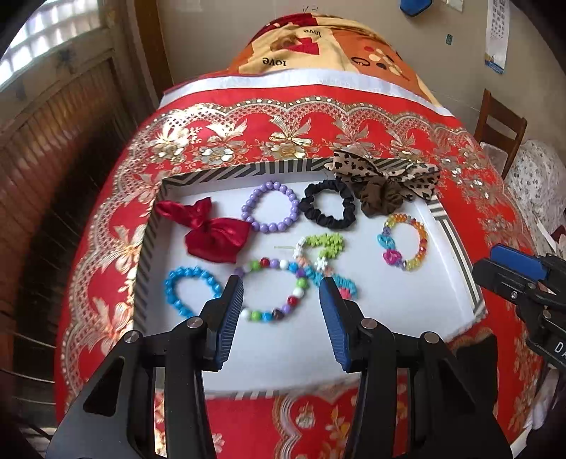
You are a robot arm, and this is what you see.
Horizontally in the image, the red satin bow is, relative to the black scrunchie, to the left.
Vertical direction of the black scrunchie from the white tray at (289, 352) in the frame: up
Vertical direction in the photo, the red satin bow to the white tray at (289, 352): down.
